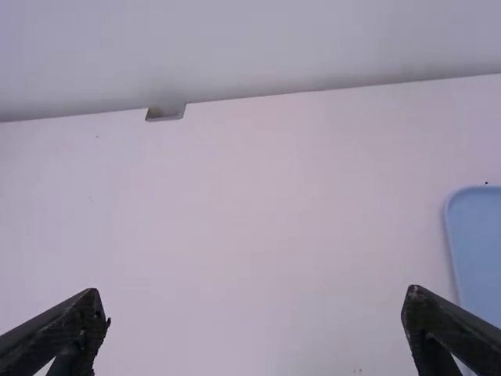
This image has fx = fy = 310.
- How far off is the blue tray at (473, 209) from the hand's fingertips, in cm?
- 31.8 cm.
